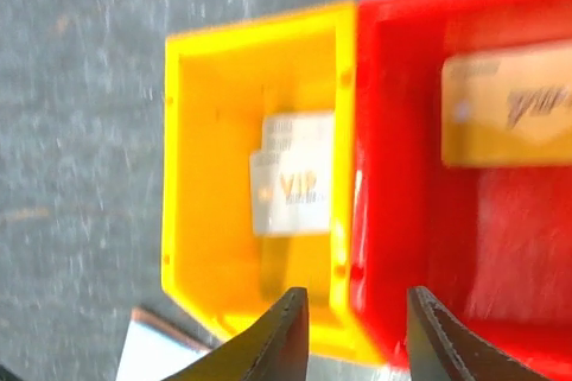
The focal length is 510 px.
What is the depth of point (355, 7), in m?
0.230
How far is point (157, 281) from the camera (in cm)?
40.0
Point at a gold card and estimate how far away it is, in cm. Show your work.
Pixel: (529, 99)
Edges: (532, 47), (535, 164)
Size in pixels = sqrt((535 - 532)^2 + (164 - 47)^2) = 117 px
Actual size ≈ 5.8 cm
Depth = focal length * actual size / size in pixels = 510 * 5.8 / 117 = 25.3 cm
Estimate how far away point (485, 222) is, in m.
0.279
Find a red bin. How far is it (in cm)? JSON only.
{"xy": [522, 239], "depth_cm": 27.1}
